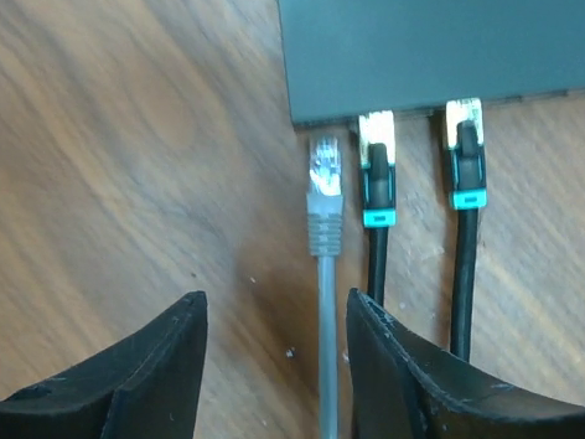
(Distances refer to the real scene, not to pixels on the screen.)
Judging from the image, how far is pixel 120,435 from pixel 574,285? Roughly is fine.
About 17 centimetres apart.
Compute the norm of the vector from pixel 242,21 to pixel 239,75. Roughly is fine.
2 centimetres or so.
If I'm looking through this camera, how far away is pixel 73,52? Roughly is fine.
About 19 centimetres.
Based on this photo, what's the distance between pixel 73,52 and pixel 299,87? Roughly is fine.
Roughly 9 centimetres.
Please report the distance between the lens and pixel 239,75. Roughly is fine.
18 centimetres.
